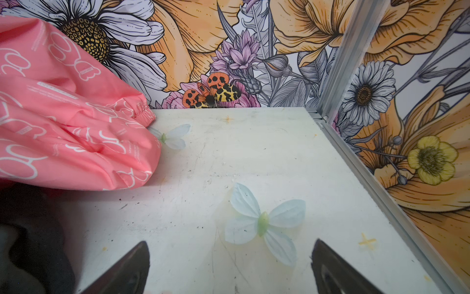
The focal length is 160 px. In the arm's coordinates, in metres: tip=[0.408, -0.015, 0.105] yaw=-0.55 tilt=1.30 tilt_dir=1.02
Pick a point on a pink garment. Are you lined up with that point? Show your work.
Pink garment: at (77, 141)
Going straight down, the gripper lands at: (229, 290)
Gap right in the picture ≈ -0.166 m
Gap up in the picture ≈ 0.108 m
Picture right, in the arm's axes = (cos(yaw), sin(yaw)) = (cos(-0.55), sin(-0.55)) = (0.853, -0.523)
Picture up, in the arm's axes = (-sin(yaw), cos(yaw)) = (0.523, 0.853)
Move = gap right * picture right + gap up * picture up = -0.166 * (0.853, -0.523) + 0.108 * (0.523, 0.853) = (-0.085, 0.179) m
Target = tip + move = (0.408, -0.015) + (-0.085, 0.179) = (0.323, 0.164) m
Length of the move = sqrt((-0.085)^2 + 0.179^2) = 0.198 m
Lined up (within 0.02 m)? 0.198 >= 0.02, so no
